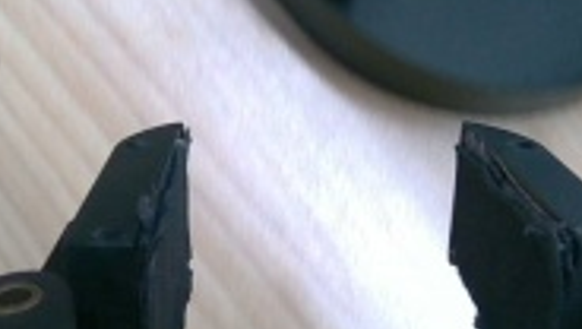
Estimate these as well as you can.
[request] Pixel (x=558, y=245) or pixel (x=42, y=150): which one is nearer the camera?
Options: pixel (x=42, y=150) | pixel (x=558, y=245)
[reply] pixel (x=558, y=245)
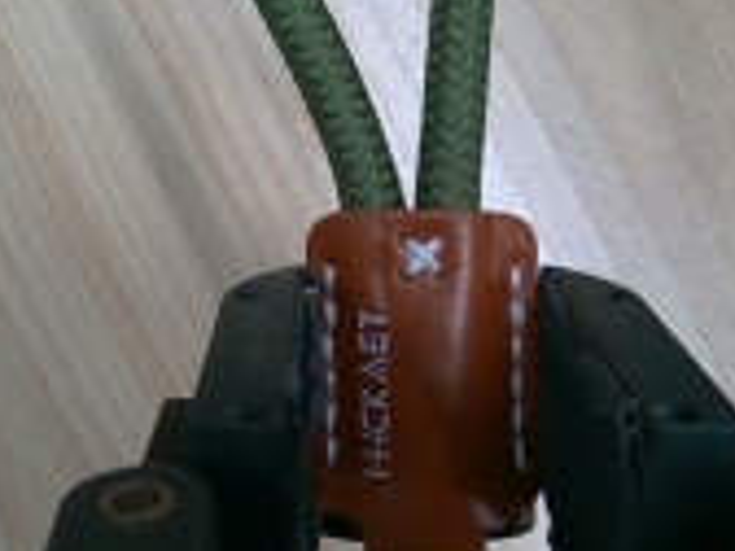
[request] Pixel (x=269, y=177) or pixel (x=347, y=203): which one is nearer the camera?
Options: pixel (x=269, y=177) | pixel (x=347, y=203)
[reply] pixel (x=347, y=203)
